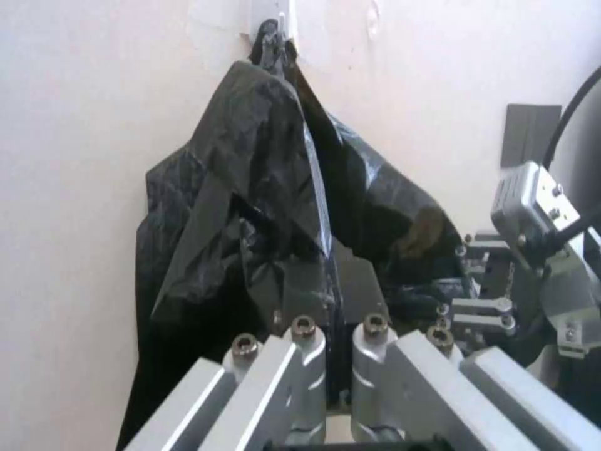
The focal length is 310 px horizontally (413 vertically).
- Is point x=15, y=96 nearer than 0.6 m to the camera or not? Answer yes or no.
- Yes
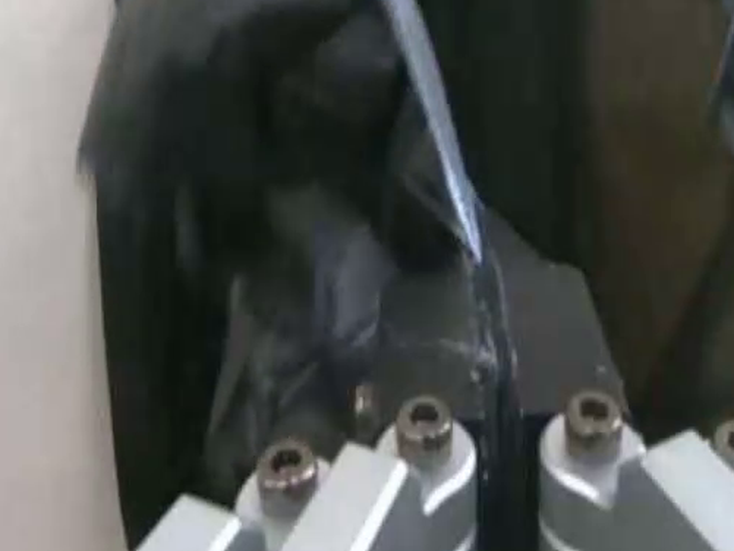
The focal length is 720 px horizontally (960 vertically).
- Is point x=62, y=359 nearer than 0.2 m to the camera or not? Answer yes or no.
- No
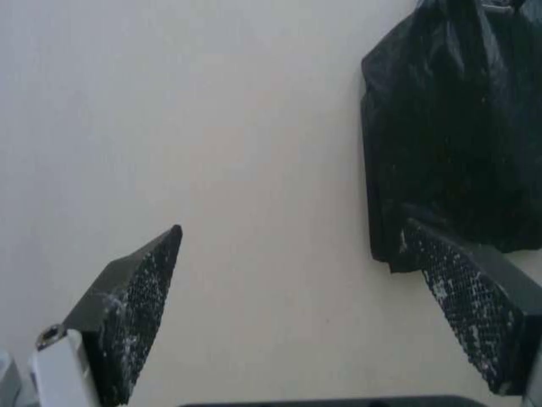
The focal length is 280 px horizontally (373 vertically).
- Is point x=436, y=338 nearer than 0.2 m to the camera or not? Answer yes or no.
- No
